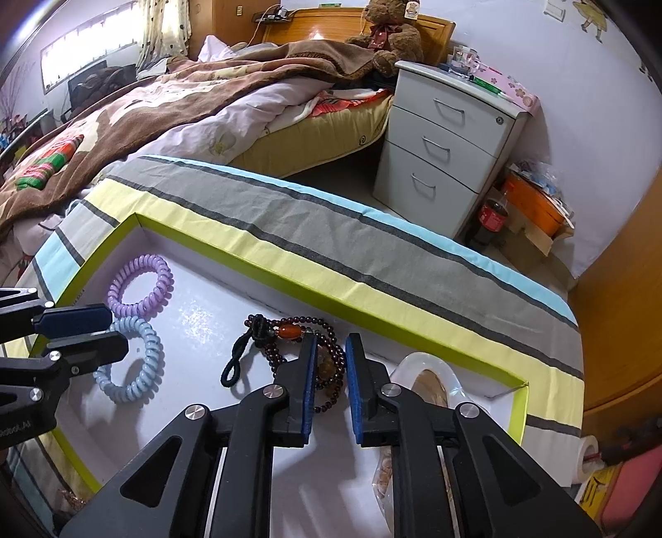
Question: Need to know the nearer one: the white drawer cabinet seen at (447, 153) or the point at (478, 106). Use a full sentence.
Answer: Depth-wise, of the white drawer cabinet seen at (447, 153) and the point at (478, 106), the nearer is the point at (478, 106).

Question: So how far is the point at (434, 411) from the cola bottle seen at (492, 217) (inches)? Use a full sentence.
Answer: The distance of the point at (434, 411) from the cola bottle seen at (492, 217) is about 35.4 in.

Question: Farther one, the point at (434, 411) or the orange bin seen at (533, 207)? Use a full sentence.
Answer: Of the pair the point at (434, 411) and the orange bin seen at (533, 207), the one farther out is the orange bin seen at (533, 207).

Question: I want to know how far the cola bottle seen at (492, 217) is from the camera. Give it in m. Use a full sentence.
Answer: The range from the camera to the cola bottle seen at (492, 217) is 0.746 m.

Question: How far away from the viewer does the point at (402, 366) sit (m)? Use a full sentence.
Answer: In camera coordinates, the point at (402, 366) has a depth of 0.103 m.

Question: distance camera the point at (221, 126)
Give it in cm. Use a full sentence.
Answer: From the lens, the point at (221, 126) is about 42.9 cm away.

